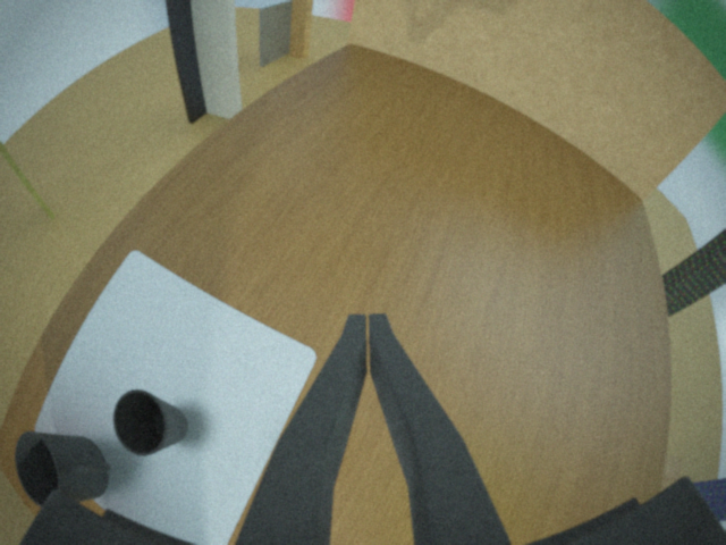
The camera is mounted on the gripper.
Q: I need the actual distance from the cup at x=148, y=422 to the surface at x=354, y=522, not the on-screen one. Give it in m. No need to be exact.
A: about 0.26 meters
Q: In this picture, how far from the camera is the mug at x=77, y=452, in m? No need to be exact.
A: about 0.19 meters
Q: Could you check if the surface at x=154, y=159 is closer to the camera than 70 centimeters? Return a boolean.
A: false
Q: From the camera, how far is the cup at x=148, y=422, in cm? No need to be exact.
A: about 26 centimeters
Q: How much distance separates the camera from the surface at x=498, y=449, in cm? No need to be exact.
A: about 33 centimeters
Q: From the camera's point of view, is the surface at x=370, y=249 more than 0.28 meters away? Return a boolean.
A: true
